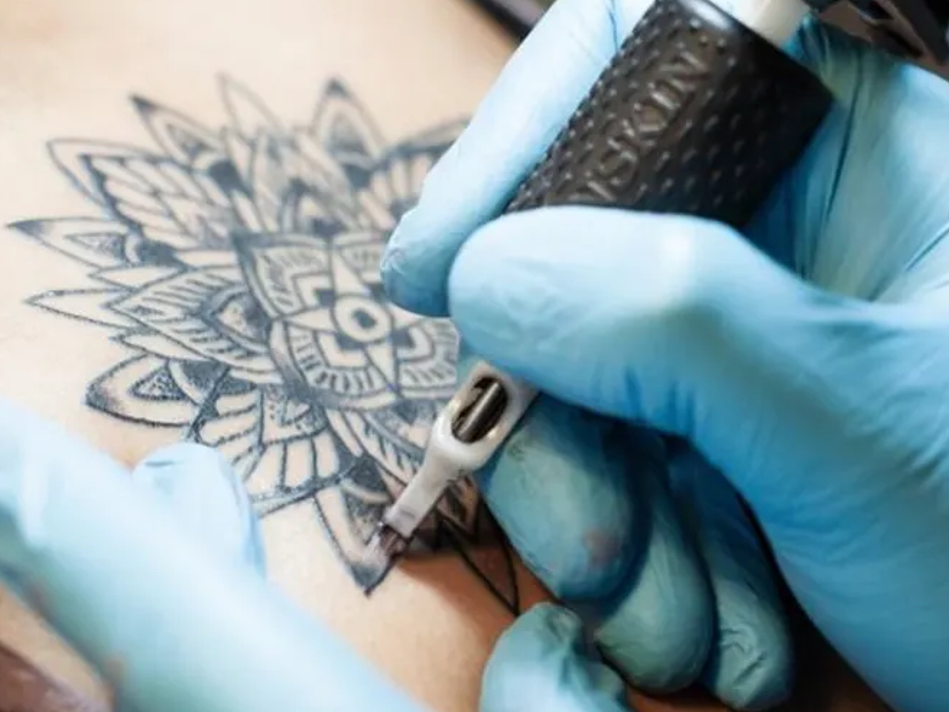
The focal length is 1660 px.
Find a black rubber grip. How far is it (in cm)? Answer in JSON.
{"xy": [685, 122], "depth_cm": 21.8}
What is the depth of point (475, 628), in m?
0.243
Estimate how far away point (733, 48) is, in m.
0.216
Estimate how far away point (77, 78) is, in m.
0.302
